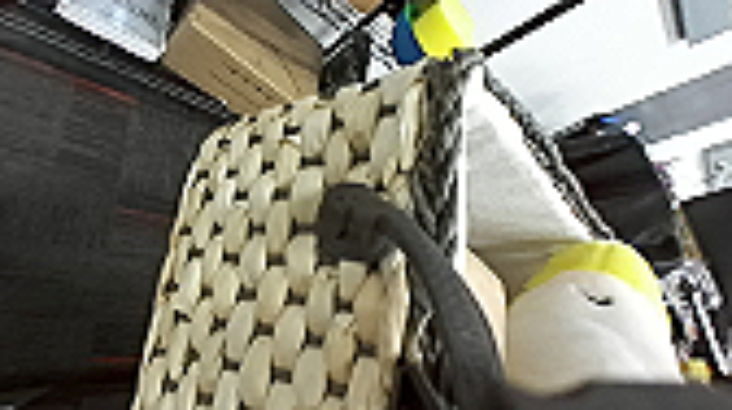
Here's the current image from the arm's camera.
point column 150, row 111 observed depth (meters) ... 0.989
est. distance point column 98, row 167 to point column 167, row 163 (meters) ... 0.160
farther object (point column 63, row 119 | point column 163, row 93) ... point column 163, row 93
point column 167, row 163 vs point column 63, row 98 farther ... point column 167, row 163
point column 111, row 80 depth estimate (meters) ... 0.935
